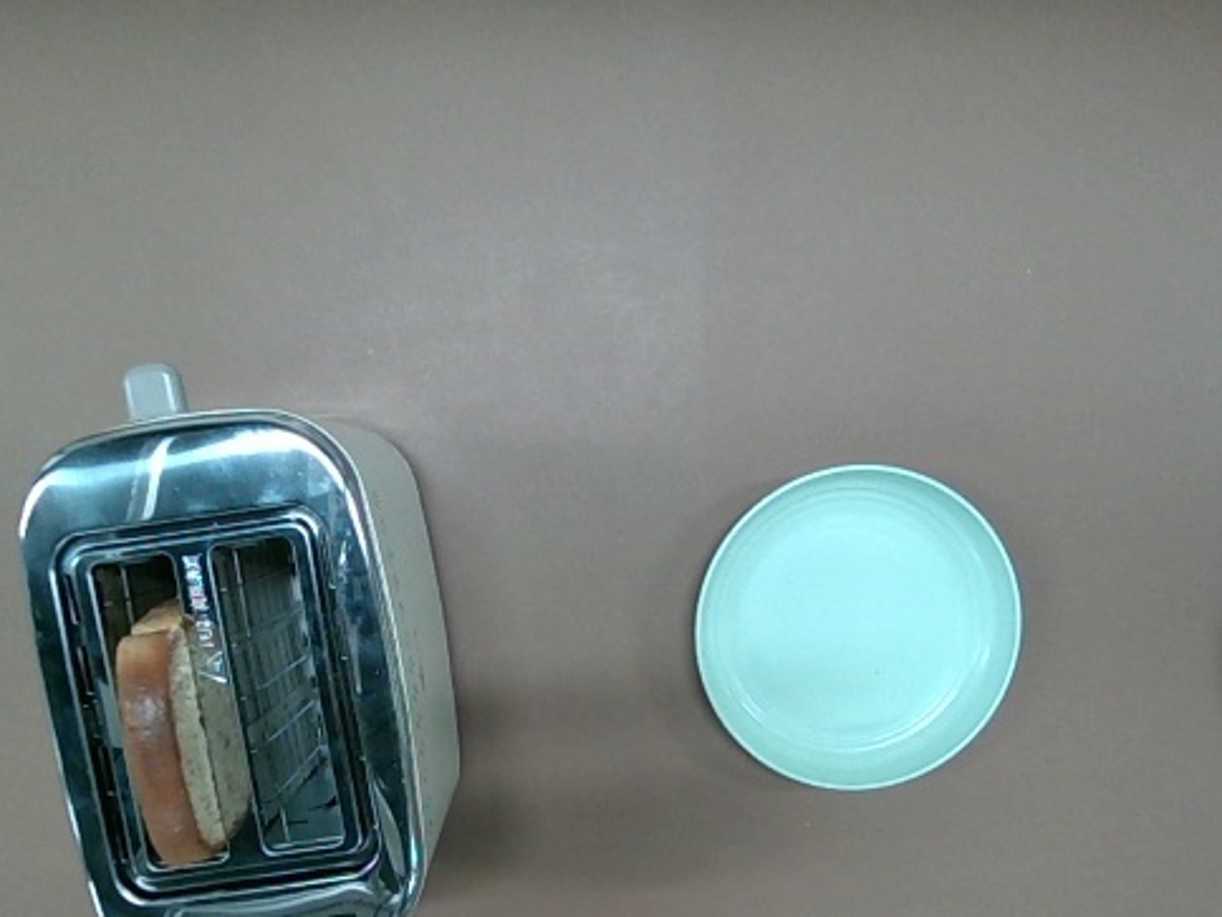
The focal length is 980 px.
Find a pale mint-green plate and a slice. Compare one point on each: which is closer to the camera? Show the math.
Pale mint-green plate: pixel (859, 602), depth ≈ 60.1 cm
Slice: pixel (180, 718), depth ≈ 38.9 cm
Comparison: 38.9 < 60.1
Closer to the camera: slice
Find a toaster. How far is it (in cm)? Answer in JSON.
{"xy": [276, 521], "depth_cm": 41.6}
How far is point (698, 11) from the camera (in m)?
0.565
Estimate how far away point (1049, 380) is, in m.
0.594
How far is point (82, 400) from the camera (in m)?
0.584
